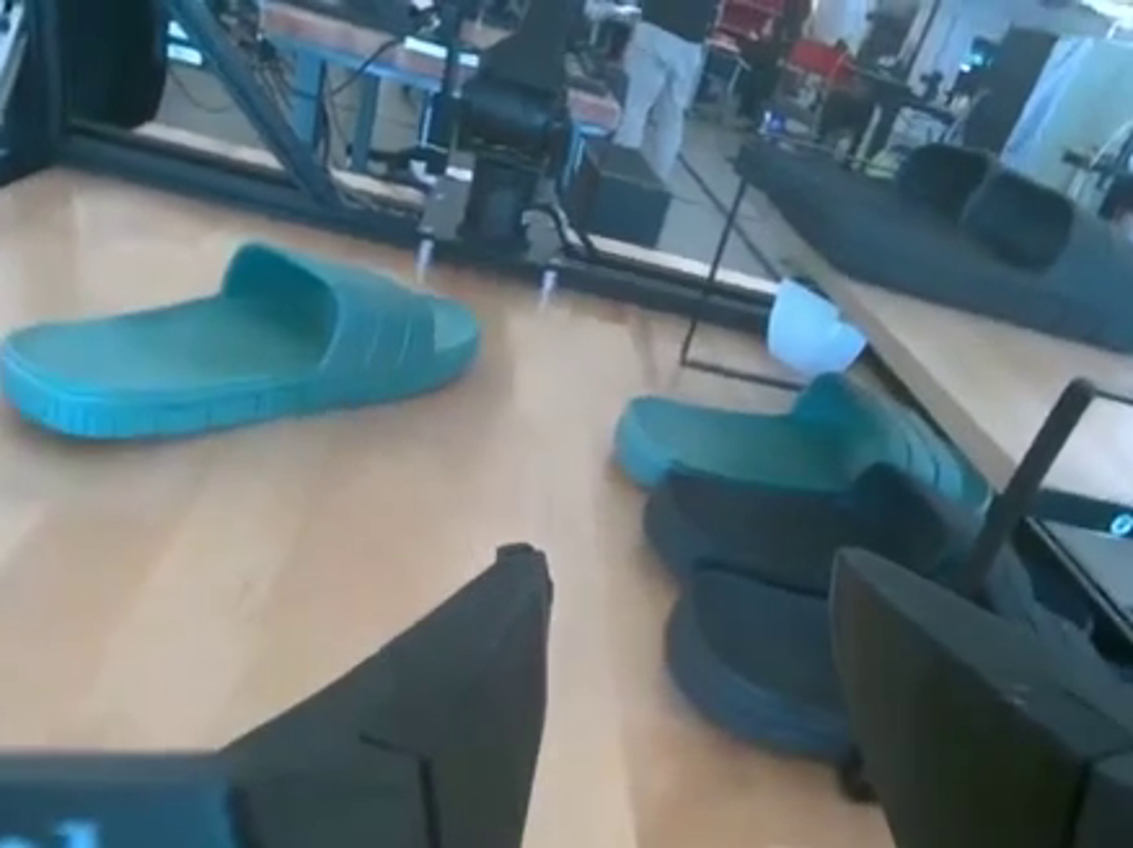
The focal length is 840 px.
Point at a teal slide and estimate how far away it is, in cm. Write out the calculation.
Position in the image: (316, 337)
Opposite edges: (1, 374), (453, 301)
Size in the image = √((453 − 1)² + (374 − 301)²) = 458 px
Physical size ≈ 24.9 cm
Distance = focal length × physical size ÷ size in the image = 840 × 24.9 ÷ 458 = 45.7 cm
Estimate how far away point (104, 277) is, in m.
0.531
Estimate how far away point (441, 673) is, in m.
0.070
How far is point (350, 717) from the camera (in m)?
0.062
